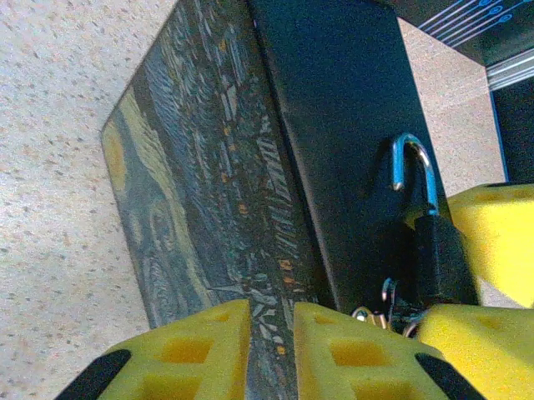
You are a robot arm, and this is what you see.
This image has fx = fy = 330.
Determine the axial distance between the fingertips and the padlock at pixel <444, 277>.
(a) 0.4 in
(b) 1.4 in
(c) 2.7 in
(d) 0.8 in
a
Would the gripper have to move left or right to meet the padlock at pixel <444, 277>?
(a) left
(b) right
b
